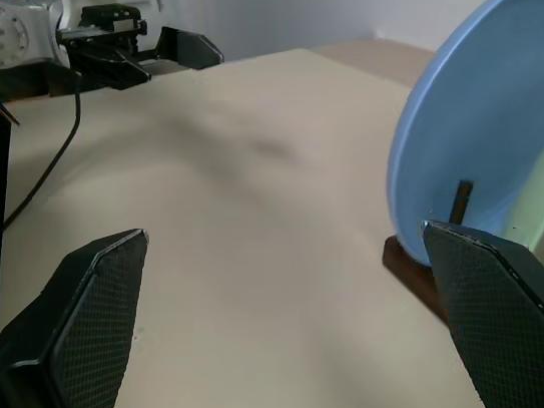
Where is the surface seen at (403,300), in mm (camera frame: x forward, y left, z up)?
(269, -89, -66)

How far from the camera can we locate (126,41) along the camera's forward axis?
332 mm

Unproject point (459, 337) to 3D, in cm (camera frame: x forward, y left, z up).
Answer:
(8.5, -4.0, -2.9)

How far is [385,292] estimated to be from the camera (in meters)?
0.277

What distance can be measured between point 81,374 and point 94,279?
1.6 centimetres

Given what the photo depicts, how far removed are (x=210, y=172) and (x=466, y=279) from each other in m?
0.373

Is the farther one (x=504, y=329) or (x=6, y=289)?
(x=6, y=289)

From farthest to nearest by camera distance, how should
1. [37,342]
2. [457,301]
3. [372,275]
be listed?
1. [372,275]
2. [457,301]
3. [37,342]

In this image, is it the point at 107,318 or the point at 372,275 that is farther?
the point at 372,275

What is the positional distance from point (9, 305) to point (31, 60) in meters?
0.241

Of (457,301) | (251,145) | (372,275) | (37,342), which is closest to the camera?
(37,342)

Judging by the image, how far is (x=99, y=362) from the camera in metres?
0.067

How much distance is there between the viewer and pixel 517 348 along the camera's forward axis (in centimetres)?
6.9

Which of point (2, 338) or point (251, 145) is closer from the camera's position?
point (2, 338)

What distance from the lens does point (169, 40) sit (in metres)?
0.345

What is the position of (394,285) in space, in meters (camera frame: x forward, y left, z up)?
(0.281, -0.086, -0.058)

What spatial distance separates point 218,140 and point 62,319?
0.455 m

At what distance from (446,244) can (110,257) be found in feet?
0.244

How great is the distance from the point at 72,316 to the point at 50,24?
1.278 ft

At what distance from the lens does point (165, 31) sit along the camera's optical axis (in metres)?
0.344

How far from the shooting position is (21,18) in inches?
13.69

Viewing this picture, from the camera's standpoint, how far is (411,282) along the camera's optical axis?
269mm

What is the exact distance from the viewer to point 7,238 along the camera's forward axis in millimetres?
352
